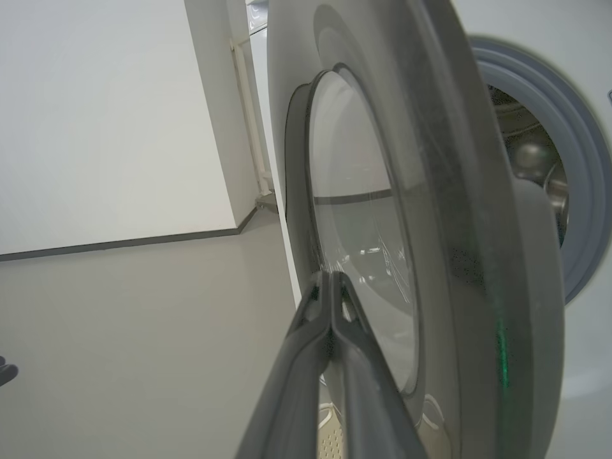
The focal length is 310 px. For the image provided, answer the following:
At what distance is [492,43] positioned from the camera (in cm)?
25.1

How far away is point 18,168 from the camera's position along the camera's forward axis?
142.7cm

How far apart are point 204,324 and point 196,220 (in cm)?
73.5

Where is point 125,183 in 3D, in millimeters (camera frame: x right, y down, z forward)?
(-843, -216, 1477)

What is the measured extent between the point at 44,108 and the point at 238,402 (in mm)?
1492

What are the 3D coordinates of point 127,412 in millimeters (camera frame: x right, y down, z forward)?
(-380, 392, 667)

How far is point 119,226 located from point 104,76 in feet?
2.219

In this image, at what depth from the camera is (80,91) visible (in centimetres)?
132.6

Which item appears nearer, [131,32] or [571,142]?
[571,142]

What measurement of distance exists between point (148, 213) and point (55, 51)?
29.86 inches

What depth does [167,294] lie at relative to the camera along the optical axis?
1101mm

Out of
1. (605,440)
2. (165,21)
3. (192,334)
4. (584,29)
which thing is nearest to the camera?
(584,29)

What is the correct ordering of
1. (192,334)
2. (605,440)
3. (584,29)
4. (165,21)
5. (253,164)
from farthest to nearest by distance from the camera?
(253,164) → (165,21) → (192,334) → (605,440) → (584,29)

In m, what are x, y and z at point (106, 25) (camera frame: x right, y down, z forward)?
(-0.804, -0.820, 1.240)

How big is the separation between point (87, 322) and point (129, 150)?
2.572 ft

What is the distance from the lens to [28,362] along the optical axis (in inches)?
33.40

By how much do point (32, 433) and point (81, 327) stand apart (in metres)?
0.381

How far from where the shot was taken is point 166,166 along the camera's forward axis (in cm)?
145.3

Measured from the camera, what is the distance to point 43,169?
1.435m

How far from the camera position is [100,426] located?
641mm

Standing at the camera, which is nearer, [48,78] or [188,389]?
[188,389]

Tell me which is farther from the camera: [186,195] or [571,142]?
[186,195]

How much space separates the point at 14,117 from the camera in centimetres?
134.9
